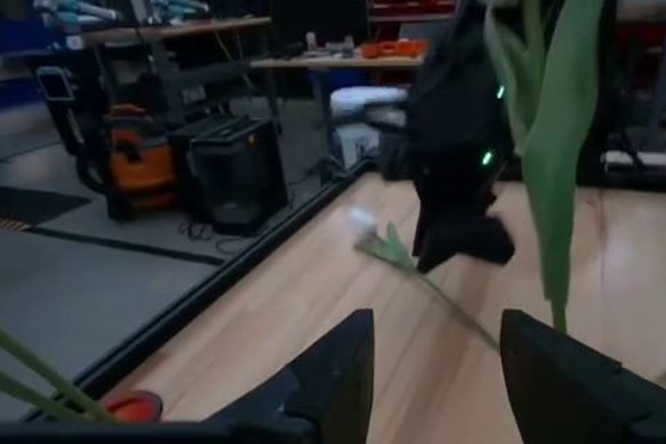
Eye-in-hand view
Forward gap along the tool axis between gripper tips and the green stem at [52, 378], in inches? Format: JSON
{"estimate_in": 2.5}
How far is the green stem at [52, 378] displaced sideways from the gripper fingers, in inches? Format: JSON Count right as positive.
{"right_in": -6.2}
